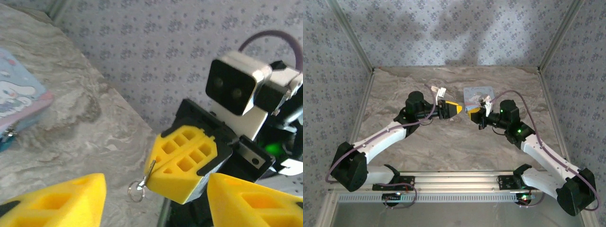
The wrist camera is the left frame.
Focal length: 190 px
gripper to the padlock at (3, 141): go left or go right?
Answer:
I'm going with left.
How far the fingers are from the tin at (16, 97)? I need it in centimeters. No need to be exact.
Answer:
30 centimeters away.
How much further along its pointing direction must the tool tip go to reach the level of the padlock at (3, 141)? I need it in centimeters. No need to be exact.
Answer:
16 centimeters or so.
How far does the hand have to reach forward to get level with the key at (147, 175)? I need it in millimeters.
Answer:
33 millimeters forward.
